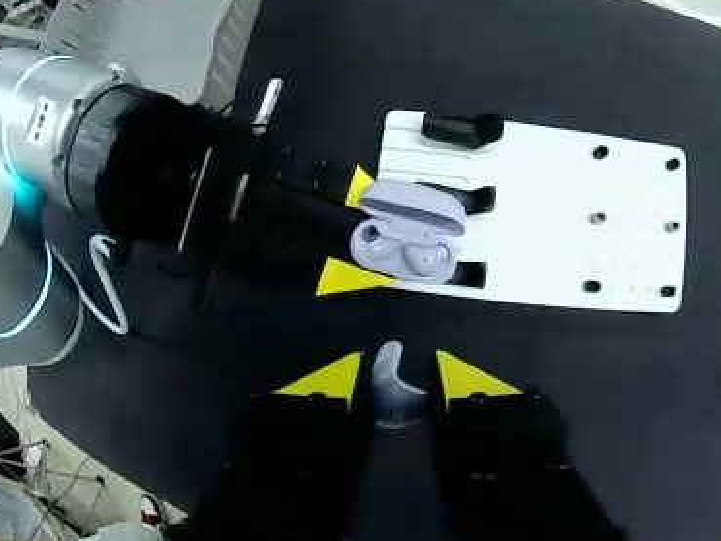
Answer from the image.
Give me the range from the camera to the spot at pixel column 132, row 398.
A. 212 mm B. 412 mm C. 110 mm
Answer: B.
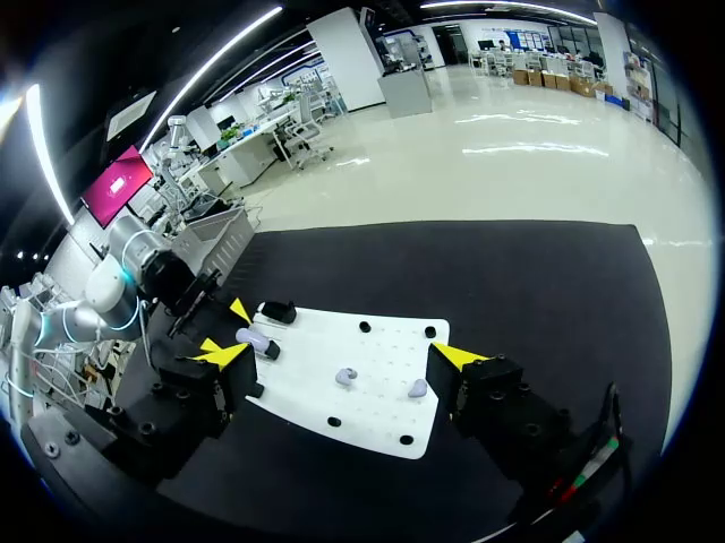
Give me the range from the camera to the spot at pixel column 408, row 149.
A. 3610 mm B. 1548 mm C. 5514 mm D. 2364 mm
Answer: D.
